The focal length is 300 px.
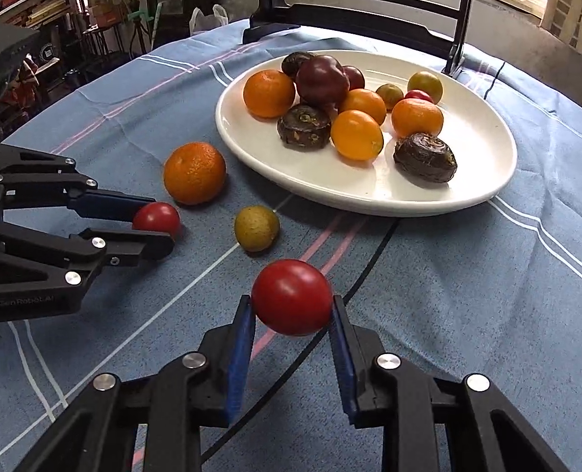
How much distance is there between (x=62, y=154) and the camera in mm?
254

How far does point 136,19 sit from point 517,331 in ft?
7.589

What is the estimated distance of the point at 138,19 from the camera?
1.423 metres

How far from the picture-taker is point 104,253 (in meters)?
0.123

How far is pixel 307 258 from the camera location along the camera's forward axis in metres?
0.172

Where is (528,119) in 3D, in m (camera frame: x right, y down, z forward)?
(0.319, -0.154, 0.288)

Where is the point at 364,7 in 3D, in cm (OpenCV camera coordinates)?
(29.1, -90.2, 91.3)

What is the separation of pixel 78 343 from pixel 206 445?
0.093m

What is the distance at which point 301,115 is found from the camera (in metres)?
0.217

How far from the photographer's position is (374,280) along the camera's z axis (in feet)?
0.524

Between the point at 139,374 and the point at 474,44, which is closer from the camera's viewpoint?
the point at 139,374

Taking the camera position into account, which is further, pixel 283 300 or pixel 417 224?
pixel 417 224

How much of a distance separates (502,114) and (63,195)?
1.457 feet

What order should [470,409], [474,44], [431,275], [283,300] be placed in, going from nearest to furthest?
[470,409], [283,300], [431,275], [474,44]

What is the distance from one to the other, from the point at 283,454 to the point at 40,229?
238 mm

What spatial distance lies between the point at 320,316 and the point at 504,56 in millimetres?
1119

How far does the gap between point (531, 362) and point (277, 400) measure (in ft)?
0.467

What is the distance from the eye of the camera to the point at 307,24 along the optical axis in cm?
42.3

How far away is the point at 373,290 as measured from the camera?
6.17 inches

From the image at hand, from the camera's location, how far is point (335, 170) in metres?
0.208

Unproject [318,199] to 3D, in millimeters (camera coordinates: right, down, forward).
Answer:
(15, -20, 164)

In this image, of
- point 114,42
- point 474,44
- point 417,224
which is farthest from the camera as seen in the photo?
point 114,42

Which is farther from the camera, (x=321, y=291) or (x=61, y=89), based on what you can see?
(x=61, y=89)
